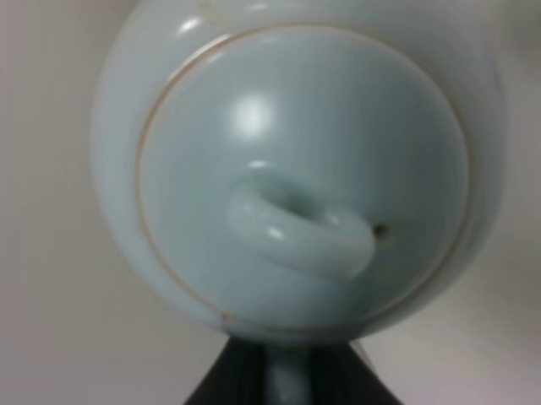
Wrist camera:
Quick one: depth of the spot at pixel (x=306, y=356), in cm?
9.8 cm

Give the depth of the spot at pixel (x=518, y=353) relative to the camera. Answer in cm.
20.8 cm

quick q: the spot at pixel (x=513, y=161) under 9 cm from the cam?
no

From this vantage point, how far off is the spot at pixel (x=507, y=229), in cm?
18.8 cm

